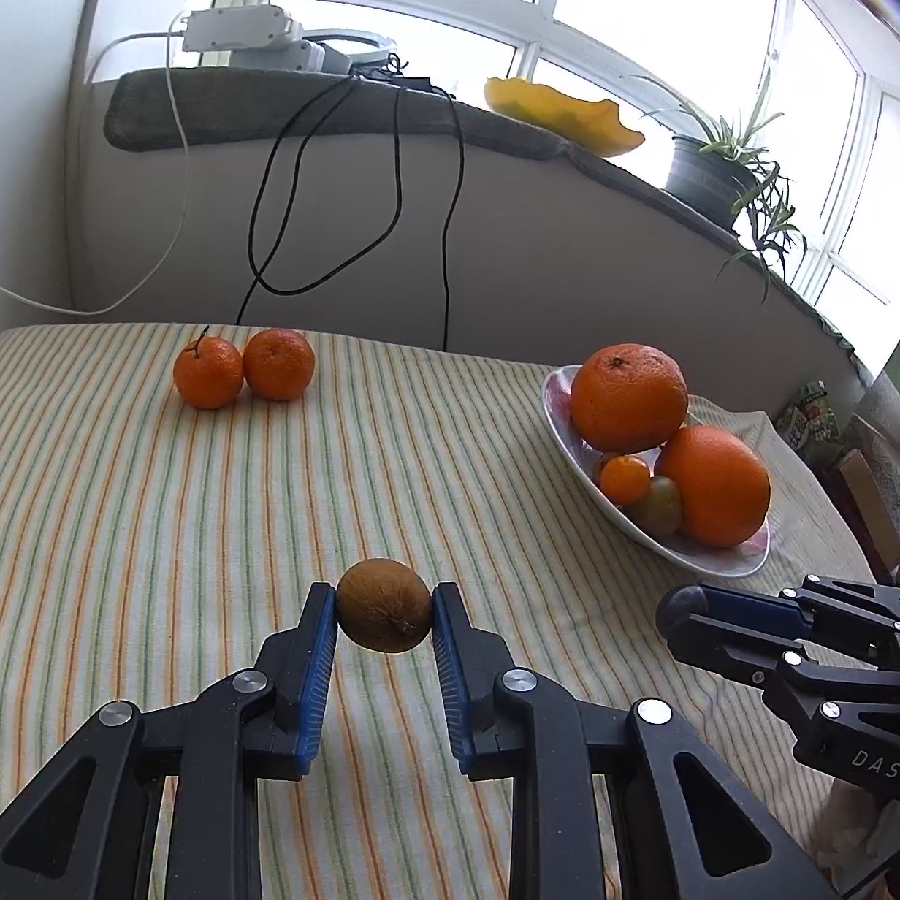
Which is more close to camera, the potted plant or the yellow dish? The yellow dish.
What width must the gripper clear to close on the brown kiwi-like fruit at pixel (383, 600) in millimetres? About 24 millimeters.
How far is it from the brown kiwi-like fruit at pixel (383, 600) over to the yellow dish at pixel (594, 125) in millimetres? About 478 millimeters.
